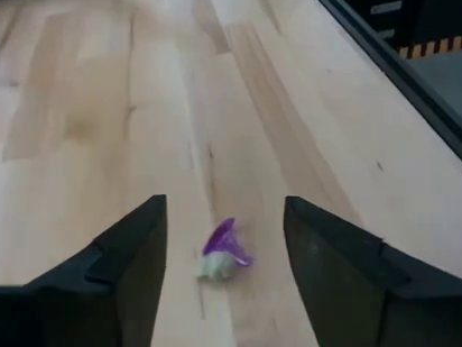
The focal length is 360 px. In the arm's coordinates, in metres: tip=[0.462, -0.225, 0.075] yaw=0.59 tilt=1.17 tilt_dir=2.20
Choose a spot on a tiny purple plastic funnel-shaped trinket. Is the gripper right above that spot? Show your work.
Tiny purple plastic funnel-shaped trinket: pixel (221, 242)
Where the gripper would land: (233, 311)
Offset right in the image ≈ -0.004 m
Offset up in the image ≈ 0.030 m
Image right, in the arm's axes = (cos(yaw), sin(yaw)) = (cos(0.59), sin(0.59)) = (0.831, 0.556)
Image up, in the arm's axes = (-sin(yaw), cos(yaw)) = (-0.556, 0.831)
Move = offset right × image right + offset up × image up = -0.004 × (0.831, 0.556) + 0.030 × (-0.556, 0.831) = (-0.020, 0.023) m
Target = tip + move = (0.462, -0.225) + (-0.020, 0.023) = (0.442, -0.202) m
Length of the move = √((-0.020)² + 0.023²) = 0.030 m
Lined up (within 0.02 m)? 0.030 ≥ 0.02, so no
